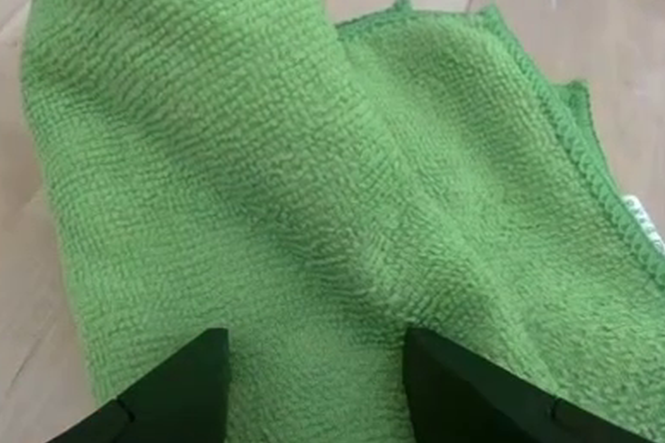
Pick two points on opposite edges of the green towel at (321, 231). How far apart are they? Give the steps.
Actual span ≈ 13.0 cm
Endpoints: (71, 296), (605, 159)
Span in the image = √((605 − 71)² + (296 − 159)²) = 551 px
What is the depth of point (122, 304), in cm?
11.6
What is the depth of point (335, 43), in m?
0.12
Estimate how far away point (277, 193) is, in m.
0.12
